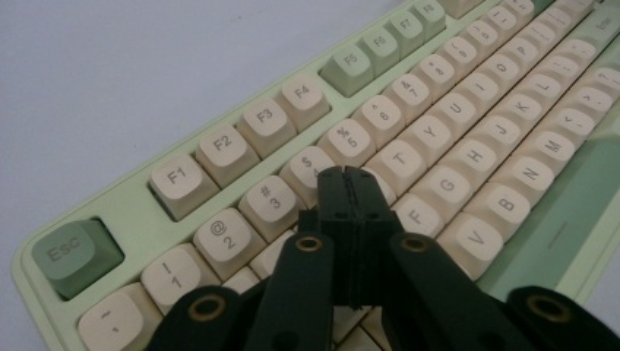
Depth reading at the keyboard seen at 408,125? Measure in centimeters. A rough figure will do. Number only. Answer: 13
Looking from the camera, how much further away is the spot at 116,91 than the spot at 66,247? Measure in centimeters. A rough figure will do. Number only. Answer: 8
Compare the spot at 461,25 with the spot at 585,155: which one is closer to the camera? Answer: spot at 585,155
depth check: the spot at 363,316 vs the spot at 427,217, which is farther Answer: spot at 427,217
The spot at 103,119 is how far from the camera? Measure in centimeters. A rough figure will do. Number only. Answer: 17
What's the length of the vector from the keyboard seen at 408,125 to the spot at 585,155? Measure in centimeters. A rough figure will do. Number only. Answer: 7
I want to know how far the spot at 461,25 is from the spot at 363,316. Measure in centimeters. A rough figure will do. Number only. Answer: 16
